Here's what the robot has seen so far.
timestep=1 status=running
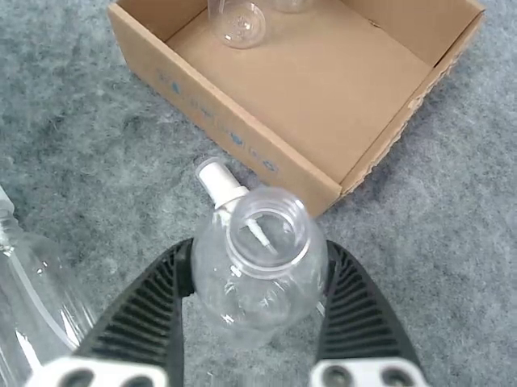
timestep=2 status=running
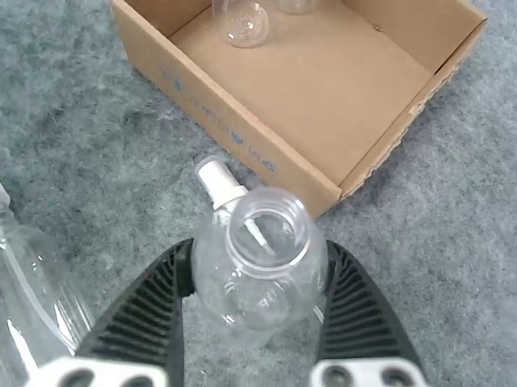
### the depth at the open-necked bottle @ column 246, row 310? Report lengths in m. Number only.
0.115

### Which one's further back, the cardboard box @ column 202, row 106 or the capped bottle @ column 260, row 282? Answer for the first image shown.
cardboard box

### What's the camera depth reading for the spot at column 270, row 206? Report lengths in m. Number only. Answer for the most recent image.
0.122

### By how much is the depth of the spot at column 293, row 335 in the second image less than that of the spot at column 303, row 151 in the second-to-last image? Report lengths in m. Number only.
0.031

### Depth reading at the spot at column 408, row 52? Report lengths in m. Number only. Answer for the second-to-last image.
0.264

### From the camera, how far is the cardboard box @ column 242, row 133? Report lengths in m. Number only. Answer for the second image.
0.184

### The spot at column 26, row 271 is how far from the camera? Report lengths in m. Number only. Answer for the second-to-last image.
0.194

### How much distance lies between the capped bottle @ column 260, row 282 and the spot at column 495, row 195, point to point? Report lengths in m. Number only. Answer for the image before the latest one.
0.198

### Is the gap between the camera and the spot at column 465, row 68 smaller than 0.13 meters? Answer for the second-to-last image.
no

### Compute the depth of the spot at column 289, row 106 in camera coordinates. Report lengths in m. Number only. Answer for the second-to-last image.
0.240

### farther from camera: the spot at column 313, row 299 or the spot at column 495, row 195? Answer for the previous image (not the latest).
spot at column 495, row 195

